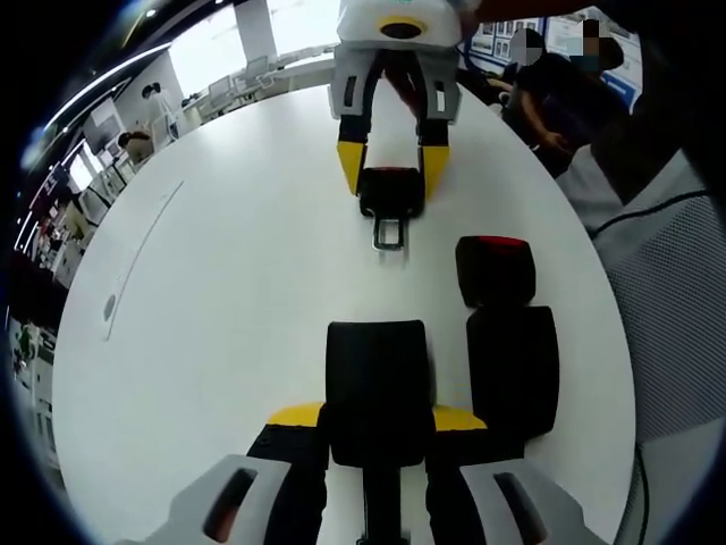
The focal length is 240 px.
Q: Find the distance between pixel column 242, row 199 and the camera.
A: 22.7 centimetres
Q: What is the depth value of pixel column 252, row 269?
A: 18.1 centimetres
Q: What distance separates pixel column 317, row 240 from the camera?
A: 18.9 centimetres
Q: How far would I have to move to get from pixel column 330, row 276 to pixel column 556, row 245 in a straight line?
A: 20.5 centimetres
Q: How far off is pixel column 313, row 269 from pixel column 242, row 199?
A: 14.4 centimetres
